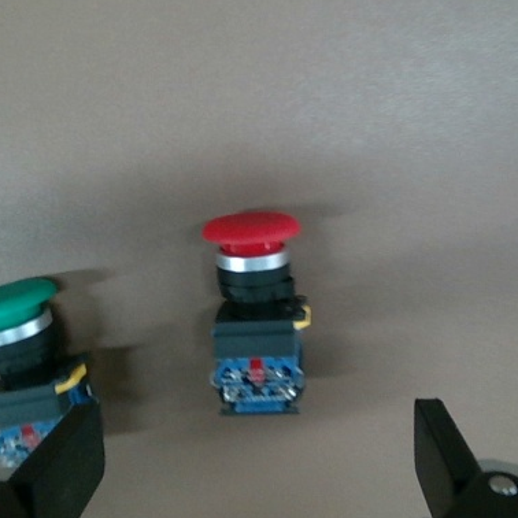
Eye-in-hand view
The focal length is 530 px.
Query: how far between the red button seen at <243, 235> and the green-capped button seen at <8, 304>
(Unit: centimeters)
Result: They're about 9.8cm apart.
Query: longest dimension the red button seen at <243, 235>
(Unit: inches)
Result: 1.4in end to end.
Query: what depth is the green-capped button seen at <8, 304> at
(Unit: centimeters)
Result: 20.8cm from the camera.
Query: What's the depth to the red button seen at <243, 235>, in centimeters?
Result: Roughly 20.3cm from the viewpoint.
